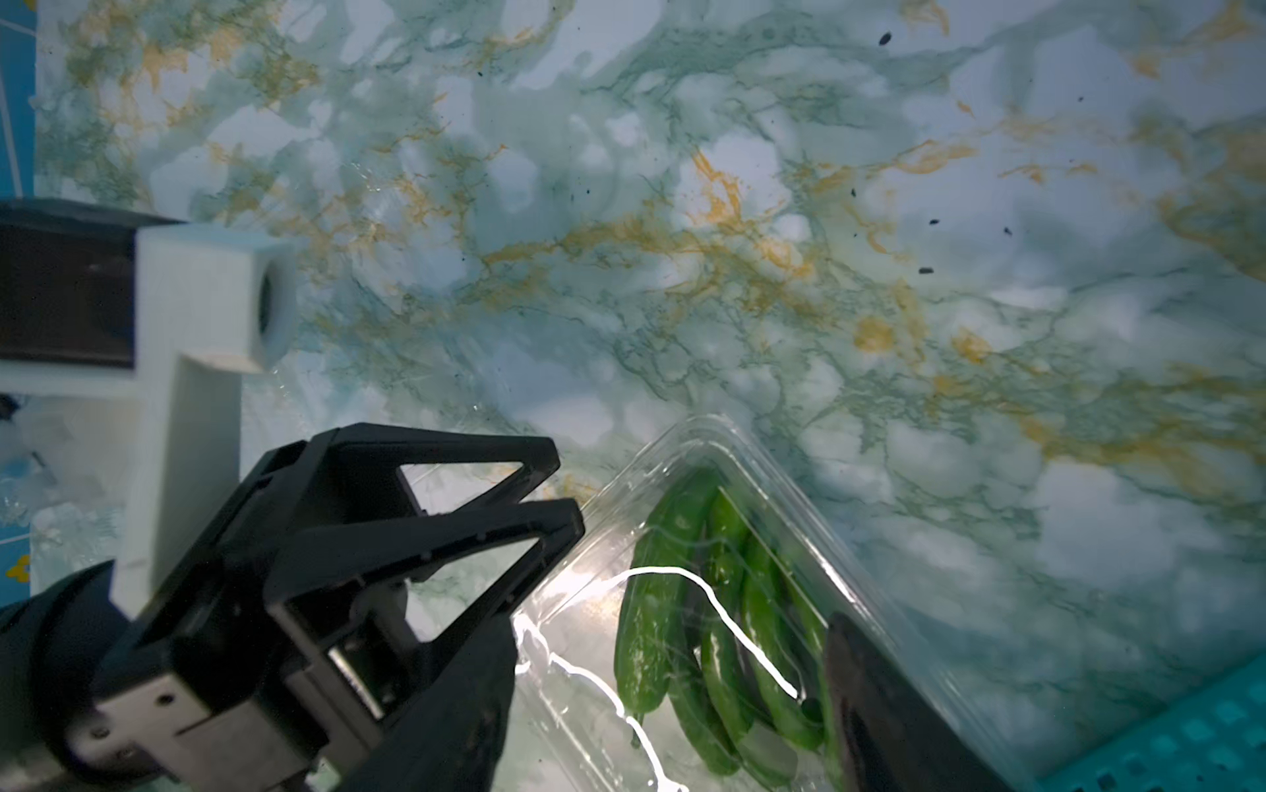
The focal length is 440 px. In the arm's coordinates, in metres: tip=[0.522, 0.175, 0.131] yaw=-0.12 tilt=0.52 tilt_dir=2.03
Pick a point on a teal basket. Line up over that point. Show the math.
Teal basket: at (1149, 757)
Spot straight below the gripper: (728, 501)
Error right in the image ≈ 0.137 m
Error up in the image ≈ -0.060 m
Image right, in the arm's axes = (cos(yaw), sin(yaw)) = (cos(-0.12), sin(-0.12)) = (0.993, -0.120)
Image up, in the arm's axes = (-sin(yaw), cos(yaw)) = (0.120, 0.993)
Move = error right × image right + error up × image up = 0.137 × (0.993, -0.120) + (-0.060) × (0.120, 0.993) = (0.129, -0.076) m
Target = tip + move = (0.522, 0.175) + (0.129, -0.076) = (0.651, 0.099) m
Distance to move = √(0.129² + (-0.076)²) = 0.150 m
Already lined up (within 0.02 m)? 0.150 ≥ 0.02, so no
